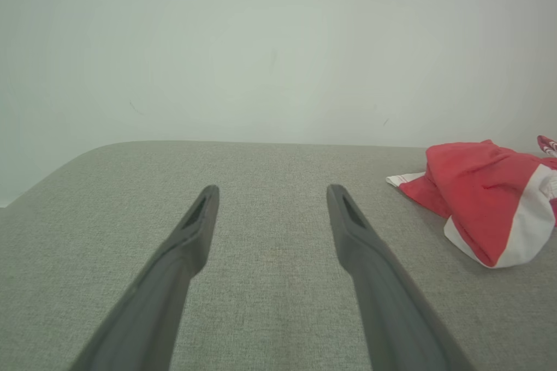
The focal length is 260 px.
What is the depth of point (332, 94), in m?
0.583
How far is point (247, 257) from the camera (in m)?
0.236
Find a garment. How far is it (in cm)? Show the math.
Position in the image: (487, 196)
Endpoints: (450, 143), (549, 237)
Span in the image = √((549 - 450)² + (237 - 143)²) = 137 px
Real span ≈ 12.7 cm
Distance from the camera = focal length × real span / span in the image = 260 × 12.7 / 137 = 24.1 cm
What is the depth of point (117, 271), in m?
0.224
